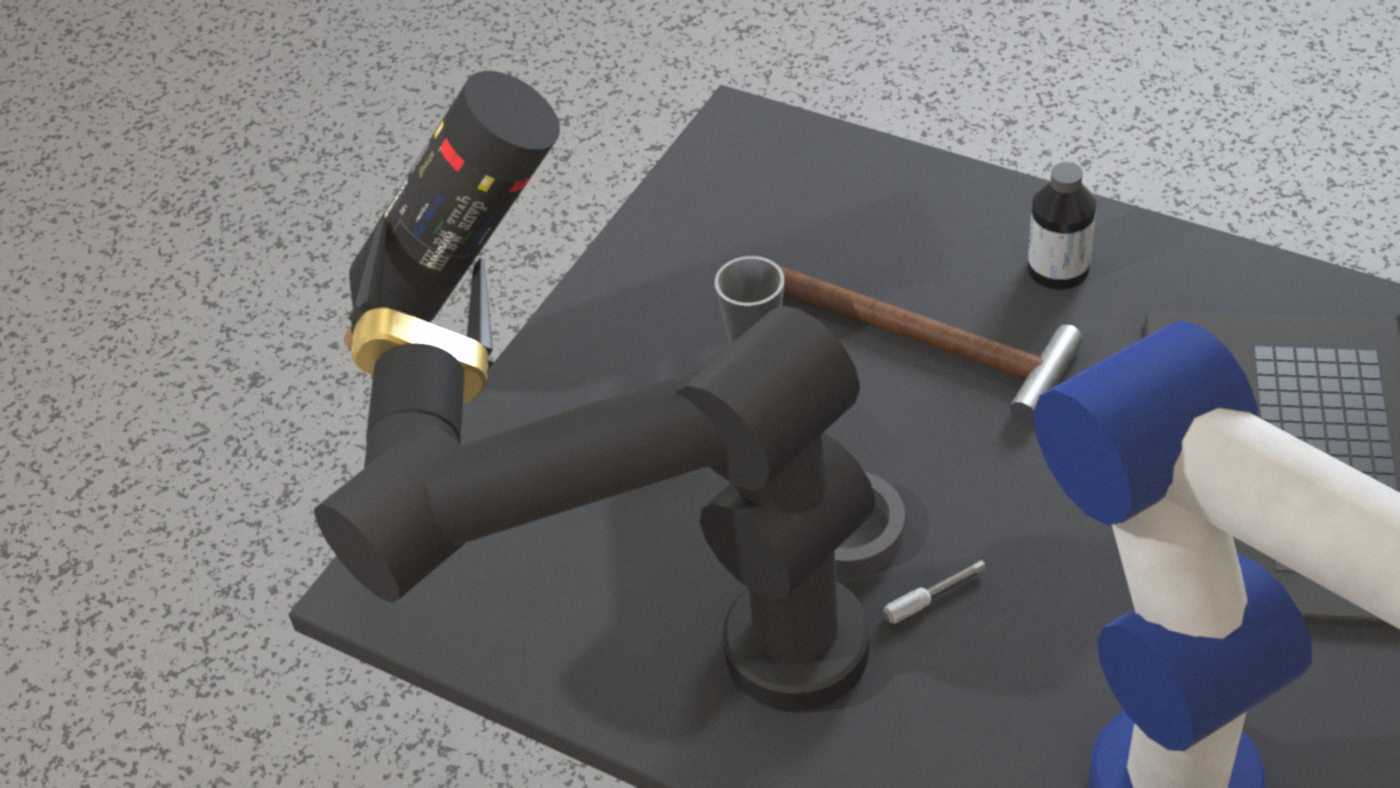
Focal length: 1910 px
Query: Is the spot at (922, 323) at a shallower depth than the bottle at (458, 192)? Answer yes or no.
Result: no
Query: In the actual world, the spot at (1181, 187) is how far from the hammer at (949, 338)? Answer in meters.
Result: ~1.30 m
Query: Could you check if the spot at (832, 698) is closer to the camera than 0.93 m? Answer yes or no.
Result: no
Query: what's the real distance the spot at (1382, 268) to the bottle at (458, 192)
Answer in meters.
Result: ~1.76 m
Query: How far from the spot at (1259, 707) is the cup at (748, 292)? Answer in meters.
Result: ~0.62 m
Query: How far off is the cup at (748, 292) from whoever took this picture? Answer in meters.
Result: ~1.85 m
